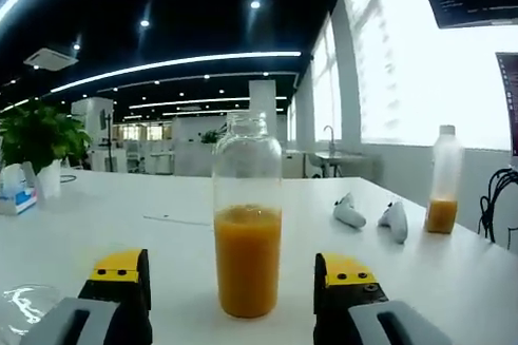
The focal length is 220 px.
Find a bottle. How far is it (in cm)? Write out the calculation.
Location: (246, 166)
Endpoints: (214, 214), (281, 214)
Apparent size = 281 − 214 = 67 px
Real size ≈ 6.0 cm
Distance from the camera = focal length × real size ÷ apparent size = 220 × 6.0 ÷ 67 = 19.7 cm
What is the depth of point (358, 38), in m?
1.88
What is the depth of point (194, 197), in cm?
68.1
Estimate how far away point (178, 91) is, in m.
4.94
